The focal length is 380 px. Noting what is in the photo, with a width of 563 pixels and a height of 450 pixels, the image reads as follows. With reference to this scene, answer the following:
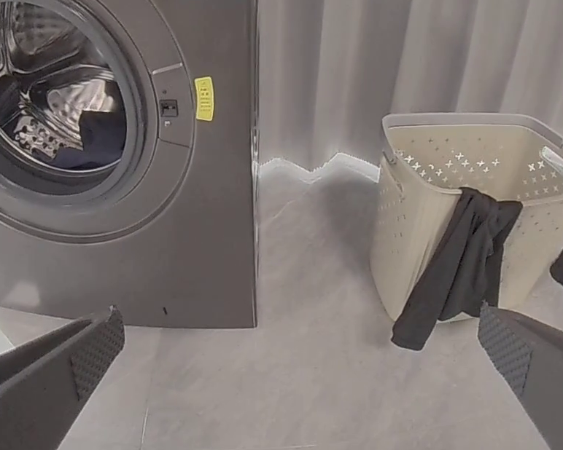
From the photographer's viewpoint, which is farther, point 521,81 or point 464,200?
point 521,81

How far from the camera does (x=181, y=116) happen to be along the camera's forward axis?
44.2 centimetres

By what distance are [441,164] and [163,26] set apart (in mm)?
637

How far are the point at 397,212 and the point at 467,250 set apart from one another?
147 mm

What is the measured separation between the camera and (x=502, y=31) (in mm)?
892

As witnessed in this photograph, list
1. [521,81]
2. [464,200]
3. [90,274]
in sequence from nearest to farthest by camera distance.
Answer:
[464,200] → [90,274] → [521,81]

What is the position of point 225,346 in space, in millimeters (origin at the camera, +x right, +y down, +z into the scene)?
(-105, 234, 728)

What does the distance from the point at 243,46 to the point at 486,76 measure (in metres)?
0.91

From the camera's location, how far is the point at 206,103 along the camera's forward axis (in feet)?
1.39

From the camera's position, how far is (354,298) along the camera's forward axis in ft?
2.67

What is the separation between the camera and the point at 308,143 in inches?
42.92

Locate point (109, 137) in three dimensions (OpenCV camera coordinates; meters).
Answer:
(-0.326, -0.153, 0.662)

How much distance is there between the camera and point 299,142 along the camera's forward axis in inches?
43.60

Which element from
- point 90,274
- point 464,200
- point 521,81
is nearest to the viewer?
point 464,200

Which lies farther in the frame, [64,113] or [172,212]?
[64,113]

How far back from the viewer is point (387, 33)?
0.90 metres

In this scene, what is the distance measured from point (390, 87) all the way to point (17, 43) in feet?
3.08

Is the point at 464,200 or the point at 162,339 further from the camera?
the point at 162,339

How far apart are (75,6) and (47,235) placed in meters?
0.38

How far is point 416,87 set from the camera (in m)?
0.97

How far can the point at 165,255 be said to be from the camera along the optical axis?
59.4 cm

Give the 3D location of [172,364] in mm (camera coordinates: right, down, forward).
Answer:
(-198, 262, 692)

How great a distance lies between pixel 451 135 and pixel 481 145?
8.8cm
